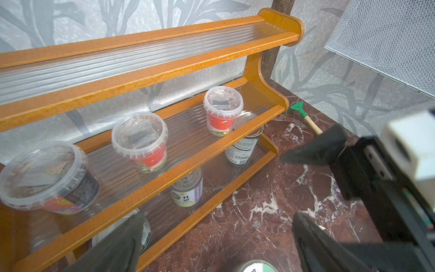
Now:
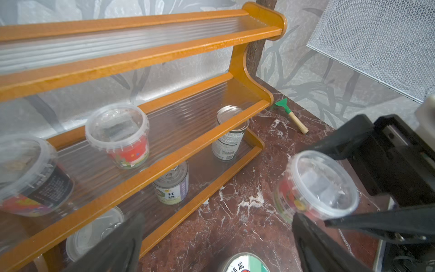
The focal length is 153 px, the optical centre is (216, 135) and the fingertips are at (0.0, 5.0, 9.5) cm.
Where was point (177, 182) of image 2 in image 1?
[192, 186]
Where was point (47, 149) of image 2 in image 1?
[79, 155]
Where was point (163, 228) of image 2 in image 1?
[178, 229]
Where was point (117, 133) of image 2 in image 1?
[139, 140]
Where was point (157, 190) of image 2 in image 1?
[173, 193]
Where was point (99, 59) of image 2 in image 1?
[126, 74]
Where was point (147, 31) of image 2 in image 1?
[167, 44]
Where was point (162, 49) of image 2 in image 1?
[182, 63]
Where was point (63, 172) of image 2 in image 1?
[92, 175]
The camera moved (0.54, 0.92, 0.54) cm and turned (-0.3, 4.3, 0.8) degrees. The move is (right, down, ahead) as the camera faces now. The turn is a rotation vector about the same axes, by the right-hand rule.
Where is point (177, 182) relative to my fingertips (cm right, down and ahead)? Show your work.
In image 1: (192, 186)
Lens distortion: small
With the camera's turn undone = (192, 186) rotated by (0.3, -4.3, -0.8) degrees = (181, 186)
Disparity in x = 181 − 177 = 4 px, too small to triangulate
Estimated depth ≈ 28.1 cm
Right of the camera ≈ -7.2 cm
Down from the camera ≈ 8.1 cm
From the fingertips = (right, down, depth) − fingertips = (-7.2, 8.1, 28.1) − (0.0, 5.0, 9.5) = (-7.2, 3.1, 18.6) cm
Between the fingers? no
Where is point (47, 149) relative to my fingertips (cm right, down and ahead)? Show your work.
In image 1: (79, 155)
Lens distortion: small
With the camera's turn undone = (79, 155) rotated by (0.3, -4.3, -0.8) degrees = (57, 158)
Disparity in x = 57 − 47 = 10 px
Pixels from centre = 57 − 216 = -159 px
Depth = (focal length × move right − pixels from centre × move ahead) / disparity = (153 × 0.54 − (-159) × 0.54) / 10 = (82.62 − (-85.86)) / 10 = 168.48 / 10 = 16.8 cm
Right of the camera = (x − centre x) × depth / focal length = (47 − 216) × 16.8 / 153 = -18.6 cm
Down from the camera = (y − centre y) × depth / focal length = (149 − 135) × 16.8 / 153 = 1.5 cm
From the fingertips = (right, down, depth) − fingertips = (-18.6, 1.5, 16.8) − (0.0, 5.0, 9.5) = (-18.6, -3.5, 7.3) cm
Between the fingers? no
